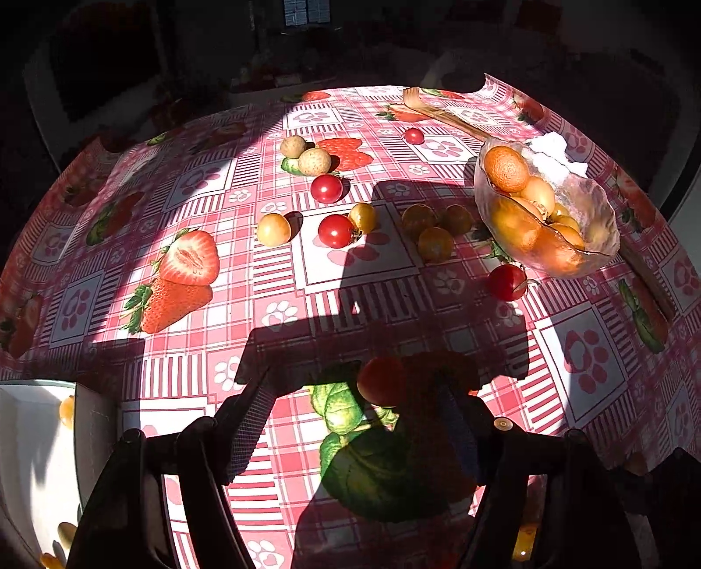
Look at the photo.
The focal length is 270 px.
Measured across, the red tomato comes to 2.0 cm.
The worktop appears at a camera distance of 15.9 cm.
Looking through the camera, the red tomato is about 10.6 cm away.
